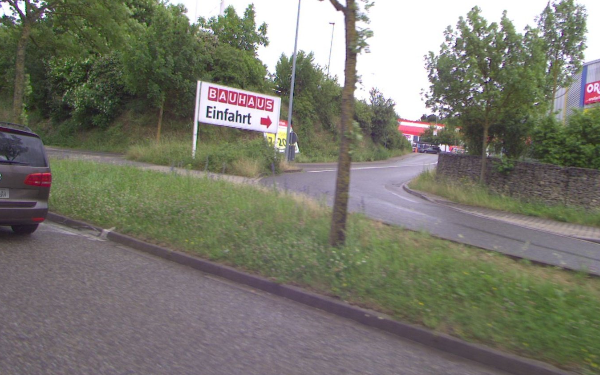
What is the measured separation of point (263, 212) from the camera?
794cm

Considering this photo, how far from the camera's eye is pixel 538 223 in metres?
10.2

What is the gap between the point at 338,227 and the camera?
604cm

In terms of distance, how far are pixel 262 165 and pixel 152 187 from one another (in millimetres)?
6610

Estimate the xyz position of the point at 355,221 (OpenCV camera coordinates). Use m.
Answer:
(0.92, 0.53, 7.10)

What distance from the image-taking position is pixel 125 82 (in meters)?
23.9

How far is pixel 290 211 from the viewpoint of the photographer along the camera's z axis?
7.77 metres

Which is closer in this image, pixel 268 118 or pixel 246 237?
pixel 246 237

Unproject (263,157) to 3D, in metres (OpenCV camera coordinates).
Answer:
(-1.36, -1.10, 16.70)

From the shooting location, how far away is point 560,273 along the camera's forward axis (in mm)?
4963

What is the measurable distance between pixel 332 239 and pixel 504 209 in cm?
835

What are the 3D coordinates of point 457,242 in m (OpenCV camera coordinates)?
(2.19, 0.74, 5.97)

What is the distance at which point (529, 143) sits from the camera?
15858mm

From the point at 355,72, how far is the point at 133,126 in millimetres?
23558

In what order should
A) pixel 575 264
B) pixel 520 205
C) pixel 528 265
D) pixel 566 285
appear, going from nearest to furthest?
pixel 566 285
pixel 528 265
pixel 575 264
pixel 520 205

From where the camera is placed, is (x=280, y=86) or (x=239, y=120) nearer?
(x=239, y=120)

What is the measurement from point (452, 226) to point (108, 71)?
25363 millimetres

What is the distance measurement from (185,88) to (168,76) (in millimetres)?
1333

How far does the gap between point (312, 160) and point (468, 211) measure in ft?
72.7

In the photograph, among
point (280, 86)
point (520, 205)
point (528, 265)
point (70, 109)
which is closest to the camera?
point (528, 265)

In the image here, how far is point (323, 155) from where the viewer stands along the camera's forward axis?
112 feet

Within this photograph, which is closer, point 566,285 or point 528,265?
point 566,285

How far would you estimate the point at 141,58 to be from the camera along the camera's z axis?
23192 millimetres
